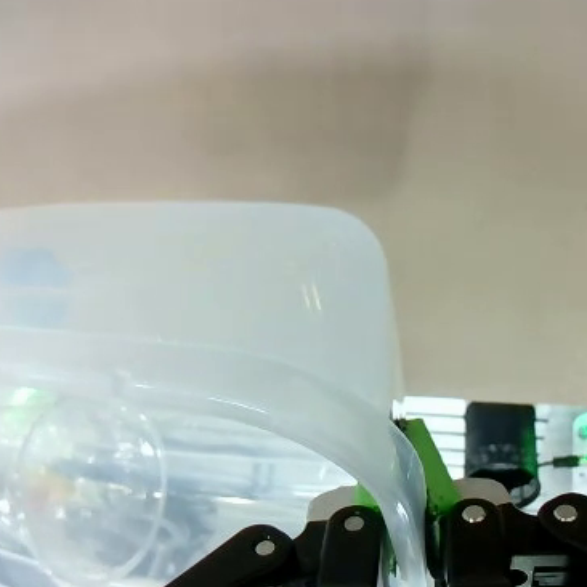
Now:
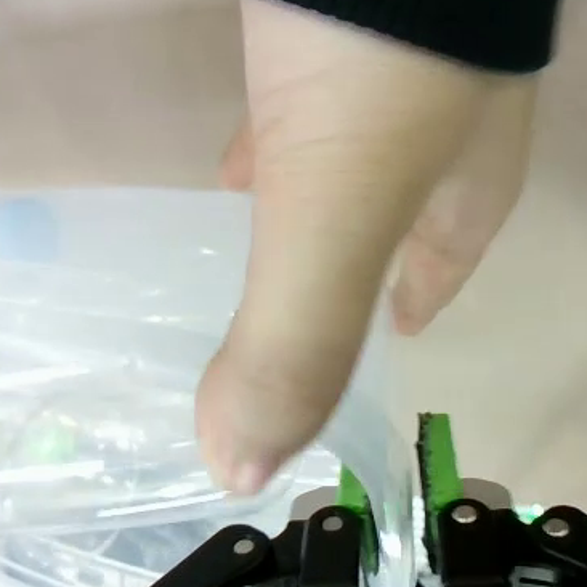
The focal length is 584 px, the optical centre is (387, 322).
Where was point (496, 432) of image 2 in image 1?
[561, 272]
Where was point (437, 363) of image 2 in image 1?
[479, 156]
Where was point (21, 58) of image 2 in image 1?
out of view
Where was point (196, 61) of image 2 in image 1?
out of view
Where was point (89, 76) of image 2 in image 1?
out of view
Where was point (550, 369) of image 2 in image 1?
out of view
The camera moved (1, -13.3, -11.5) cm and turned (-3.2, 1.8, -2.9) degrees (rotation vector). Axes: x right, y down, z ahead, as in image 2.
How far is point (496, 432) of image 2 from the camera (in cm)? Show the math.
In image 1: (561, 272)
Lens distortion: too large to triangulate
Depth by eye ≈ 46.1 cm
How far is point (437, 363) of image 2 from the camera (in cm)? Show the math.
In image 1: (479, 156)
Lens distortion: too large to triangulate
Depth by eye ≈ 41.6 cm
